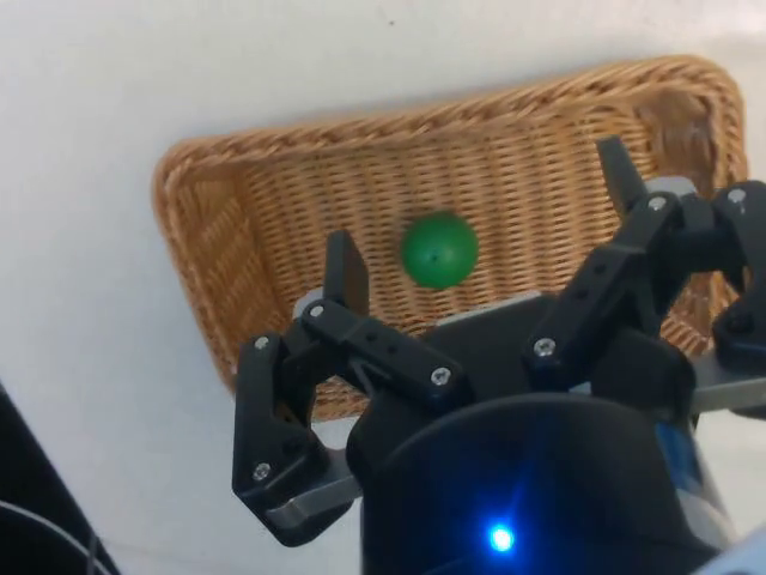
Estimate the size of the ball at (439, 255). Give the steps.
True size ≈ 4.5 cm
Edge pixels: (439, 211), (439, 289)
Size in the image = 289 − 211 = 78 px
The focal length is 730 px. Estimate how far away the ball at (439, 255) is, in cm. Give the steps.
Depth = focal length × true size / size in the image = 730 × 4.5 / 78 = 42.1 cm
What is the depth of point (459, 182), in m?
0.420
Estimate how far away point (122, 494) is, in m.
0.622
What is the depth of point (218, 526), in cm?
63.8
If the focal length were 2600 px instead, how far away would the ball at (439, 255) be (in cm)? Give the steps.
Depth = focal length × true size / size in the image = 2600 × 4.5 / 78 = 150.0 cm
